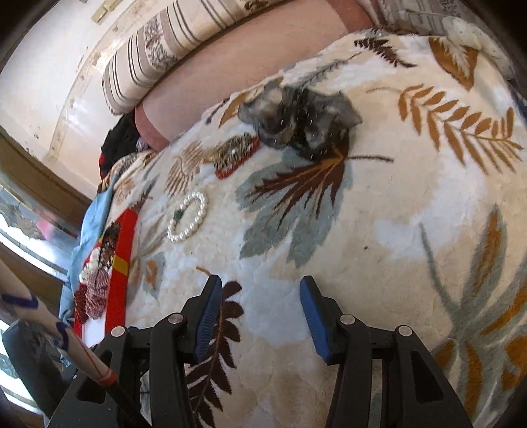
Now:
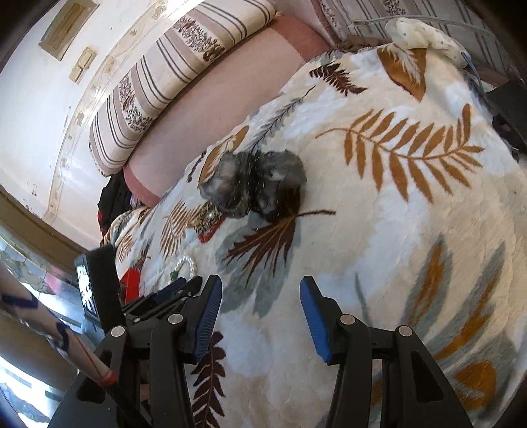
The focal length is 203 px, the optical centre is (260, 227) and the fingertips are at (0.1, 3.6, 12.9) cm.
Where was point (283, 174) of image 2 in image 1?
[339, 110]
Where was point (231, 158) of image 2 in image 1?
[277, 88]
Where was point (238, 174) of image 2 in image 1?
[283, 104]
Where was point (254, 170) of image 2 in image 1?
[303, 102]
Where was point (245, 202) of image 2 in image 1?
[290, 130]
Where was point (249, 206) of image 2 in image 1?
[293, 136]
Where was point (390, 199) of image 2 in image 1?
[450, 160]
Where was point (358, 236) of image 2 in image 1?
[422, 186]
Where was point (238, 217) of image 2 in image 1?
[277, 148]
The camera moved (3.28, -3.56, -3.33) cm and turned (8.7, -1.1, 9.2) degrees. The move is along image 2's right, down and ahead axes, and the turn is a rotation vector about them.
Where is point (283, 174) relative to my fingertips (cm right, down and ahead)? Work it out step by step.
Match in image 1: (339, 110)
Lens distortion: too large to triangulate
Depth by eye ≈ 17.9 cm
Right of the camera ≈ 2.2 cm
Down from the camera ≈ -4.8 cm
From the fingertips = (right, down, depth) - fingertips = (2.2, -4.8, 17.9) - (0.1, 3.6, 12.9) = (2.1, -8.4, 5.0) cm
Would closing now pinch that exact spot? no
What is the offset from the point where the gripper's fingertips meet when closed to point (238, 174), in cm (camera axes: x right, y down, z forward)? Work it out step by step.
Match in image 1: (283, 104)
Lens distortion: too large to triangulate
Depth by eye ≈ 20.3 cm
Right of the camera ≈ -2.3 cm
Down from the camera ≈ -5.5 cm
From the fingertips = (right, down, depth) - fingertips = (-2.3, -5.5, 20.3) - (0.1, 3.6, 12.9) = (-2.4, -9.1, 7.4) cm
Would closing now pinch that exact spot? no
